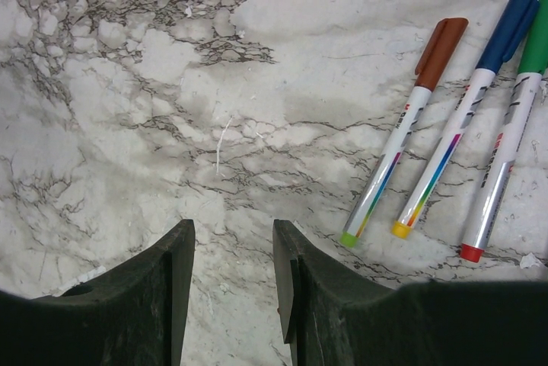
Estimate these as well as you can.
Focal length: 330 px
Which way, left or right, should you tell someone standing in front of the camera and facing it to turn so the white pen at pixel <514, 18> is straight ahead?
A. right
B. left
B. left
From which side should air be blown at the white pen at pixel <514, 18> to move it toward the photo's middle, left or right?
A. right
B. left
A. right
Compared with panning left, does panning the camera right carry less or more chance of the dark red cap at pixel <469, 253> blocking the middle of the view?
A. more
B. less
A. more
